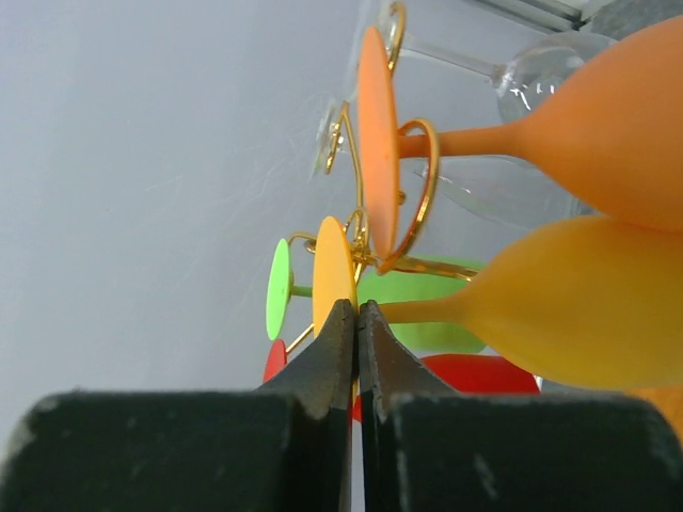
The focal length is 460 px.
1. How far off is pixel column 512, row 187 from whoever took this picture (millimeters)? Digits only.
607
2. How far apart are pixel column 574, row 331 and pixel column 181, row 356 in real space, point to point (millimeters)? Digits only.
449
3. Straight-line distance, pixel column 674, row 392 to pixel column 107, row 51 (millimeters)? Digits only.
628
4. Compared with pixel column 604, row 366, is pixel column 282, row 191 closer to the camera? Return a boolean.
false
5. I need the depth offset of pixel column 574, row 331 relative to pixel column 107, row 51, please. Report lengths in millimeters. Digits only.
-334
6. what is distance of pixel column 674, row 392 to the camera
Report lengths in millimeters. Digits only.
362
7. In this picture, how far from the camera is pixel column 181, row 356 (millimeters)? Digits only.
517
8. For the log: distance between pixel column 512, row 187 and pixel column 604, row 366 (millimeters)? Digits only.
481
